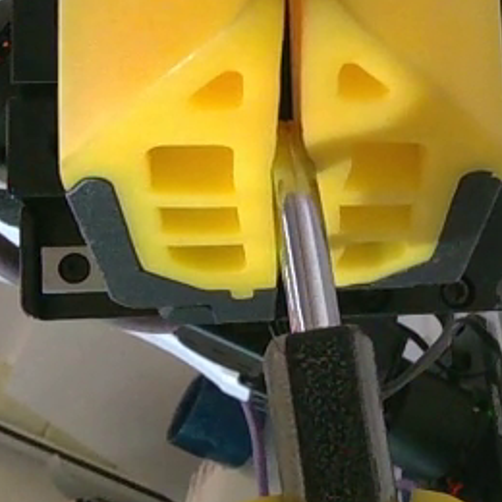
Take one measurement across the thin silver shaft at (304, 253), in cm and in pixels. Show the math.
Physical size: about 2.3 cm
Edge pixels: (285, 126), (316, 329)
Size in the image = sqrt((316 - 285)^2 + (329 - 126)^2) = 205 px
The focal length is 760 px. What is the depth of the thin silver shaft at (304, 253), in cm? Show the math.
Depth = focal length * physical size / size in the image = 760 * 2.3 / 205 = 8.5 cm
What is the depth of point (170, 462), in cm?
229.4
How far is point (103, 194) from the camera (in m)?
0.088
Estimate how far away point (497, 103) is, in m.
0.086
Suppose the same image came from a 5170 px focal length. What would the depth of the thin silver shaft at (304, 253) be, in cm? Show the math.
Depth = focal length * physical size / size in the image = 5170 * 2.3 / 205 = 58.0 cm
